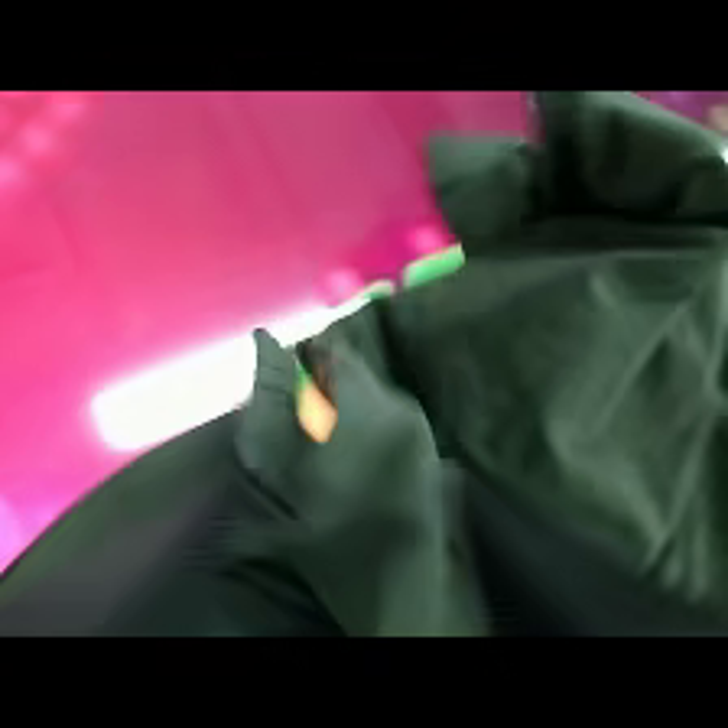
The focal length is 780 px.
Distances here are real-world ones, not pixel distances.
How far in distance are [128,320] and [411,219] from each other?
0.545ft

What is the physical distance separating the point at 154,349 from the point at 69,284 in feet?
0.16

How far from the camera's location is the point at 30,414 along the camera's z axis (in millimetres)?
343

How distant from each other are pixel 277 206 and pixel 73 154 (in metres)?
0.10

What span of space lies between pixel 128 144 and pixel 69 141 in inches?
1.10

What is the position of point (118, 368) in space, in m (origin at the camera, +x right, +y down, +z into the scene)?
(-0.102, -0.004, 0.361)

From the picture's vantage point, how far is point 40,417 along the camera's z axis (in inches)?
13.54

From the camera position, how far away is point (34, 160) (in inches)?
14.74

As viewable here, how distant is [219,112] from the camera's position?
0.42 meters

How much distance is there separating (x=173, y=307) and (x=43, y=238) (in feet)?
0.22

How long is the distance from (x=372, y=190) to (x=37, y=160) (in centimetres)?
17.5

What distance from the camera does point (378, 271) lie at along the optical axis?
419mm

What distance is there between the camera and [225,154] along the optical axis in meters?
0.41

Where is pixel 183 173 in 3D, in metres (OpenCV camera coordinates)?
(-0.080, -0.104, 0.400)

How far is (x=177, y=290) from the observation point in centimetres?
38.1

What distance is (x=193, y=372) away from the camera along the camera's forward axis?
0.37m

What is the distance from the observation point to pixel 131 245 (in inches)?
14.94

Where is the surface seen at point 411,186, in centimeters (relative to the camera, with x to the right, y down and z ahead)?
(4.0, -10.7, 44.1)
